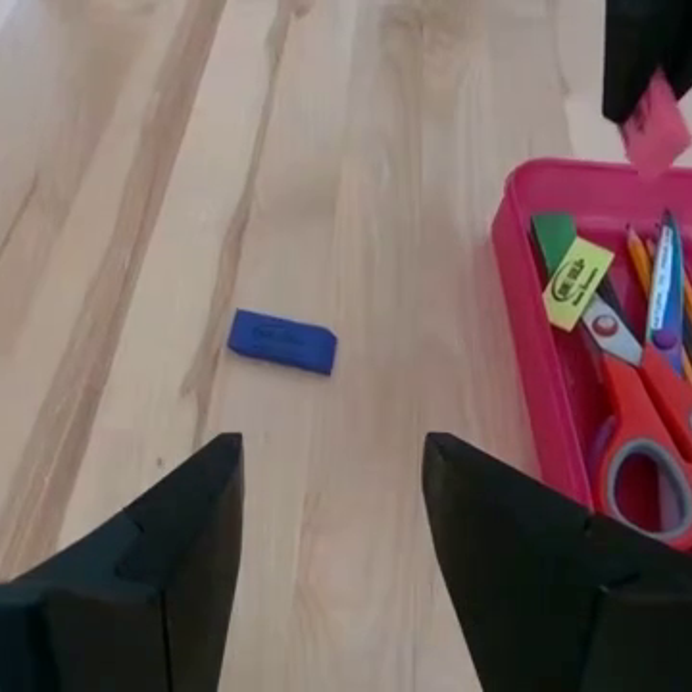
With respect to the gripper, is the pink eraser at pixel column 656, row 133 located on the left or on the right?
right
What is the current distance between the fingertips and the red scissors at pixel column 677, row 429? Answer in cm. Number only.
21.4
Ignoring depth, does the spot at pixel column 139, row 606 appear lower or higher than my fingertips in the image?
Lower
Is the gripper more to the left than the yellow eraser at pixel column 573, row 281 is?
Yes
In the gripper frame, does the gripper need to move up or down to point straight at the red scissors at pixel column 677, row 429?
down
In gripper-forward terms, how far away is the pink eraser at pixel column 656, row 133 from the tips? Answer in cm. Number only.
13.0
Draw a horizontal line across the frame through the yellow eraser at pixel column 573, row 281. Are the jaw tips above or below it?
Below
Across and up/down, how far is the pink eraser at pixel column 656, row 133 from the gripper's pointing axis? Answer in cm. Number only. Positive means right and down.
(12.1, -5.1)
